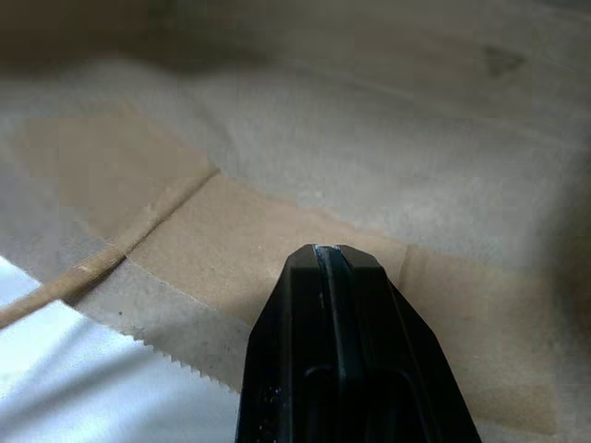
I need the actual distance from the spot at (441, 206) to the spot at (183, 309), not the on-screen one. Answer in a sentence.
The vector from the spot at (441, 206) to the spot at (183, 309) has a length of 9.1 centimeters.
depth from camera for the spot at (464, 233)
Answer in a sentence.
The spot at (464, 233) has a depth from the camera of 12.0 centimeters.
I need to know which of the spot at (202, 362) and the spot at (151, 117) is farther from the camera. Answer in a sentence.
Of the spot at (202, 362) and the spot at (151, 117), the more distant from the viewpoint is the spot at (151, 117).
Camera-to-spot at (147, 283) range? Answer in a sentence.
The z-distance from the camera to the spot at (147, 283) is 10.0 centimeters.
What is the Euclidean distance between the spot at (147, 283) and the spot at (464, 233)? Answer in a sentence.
The spot at (147, 283) and the spot at (464, 233) are 10.0 centimeters apart.
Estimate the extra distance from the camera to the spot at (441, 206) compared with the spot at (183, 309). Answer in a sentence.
The spot at (441, 206) is farther from the camera than the spot at (183, 309) by 2.9 centimeters.
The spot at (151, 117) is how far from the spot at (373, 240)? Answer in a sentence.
The vector from the spot at (373, 240) to the spot at (151, 117) has a length of 9.6 centimeters.
